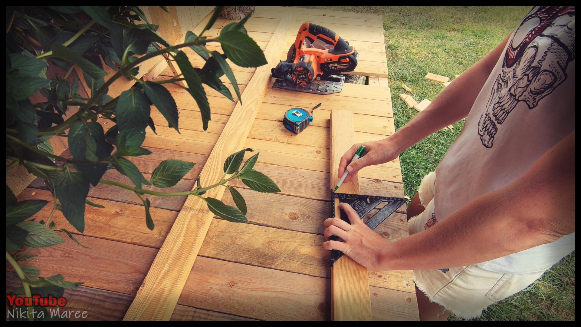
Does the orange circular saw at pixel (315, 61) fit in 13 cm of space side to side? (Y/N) N
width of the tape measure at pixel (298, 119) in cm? 6.8 cm
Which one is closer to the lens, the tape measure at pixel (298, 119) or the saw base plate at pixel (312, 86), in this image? The tape measure
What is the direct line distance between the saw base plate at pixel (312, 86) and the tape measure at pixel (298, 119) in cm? 26.0 cm
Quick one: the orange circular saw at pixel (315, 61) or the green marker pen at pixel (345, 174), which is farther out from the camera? The orange circular saw
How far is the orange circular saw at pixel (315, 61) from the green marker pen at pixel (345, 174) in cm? 56.8 cm
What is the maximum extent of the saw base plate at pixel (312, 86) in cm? 23.8 cm
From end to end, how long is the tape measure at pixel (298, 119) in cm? 11.7 cm
